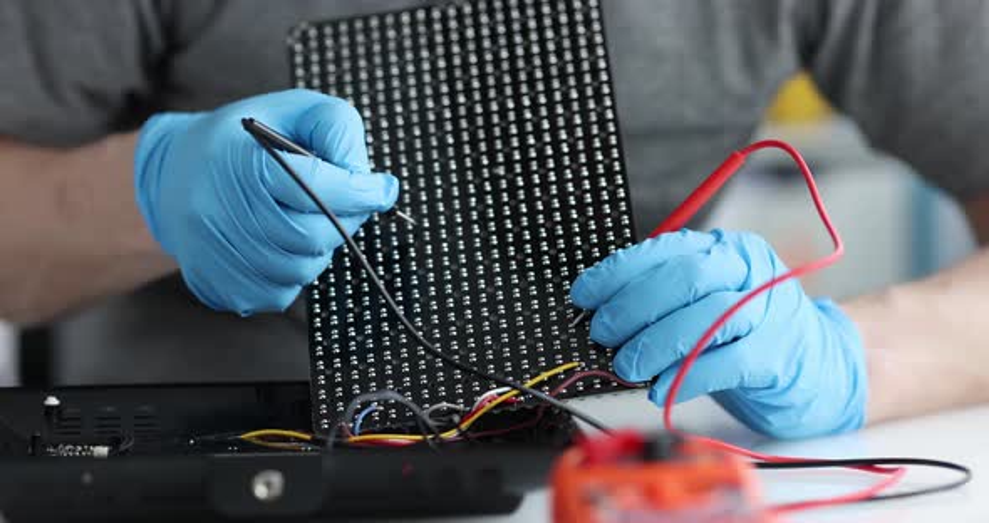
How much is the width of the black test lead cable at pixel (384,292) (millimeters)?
4 millimeters

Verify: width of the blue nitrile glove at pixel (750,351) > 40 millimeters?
Yes

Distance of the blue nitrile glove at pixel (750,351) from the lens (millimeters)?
732 millimeters

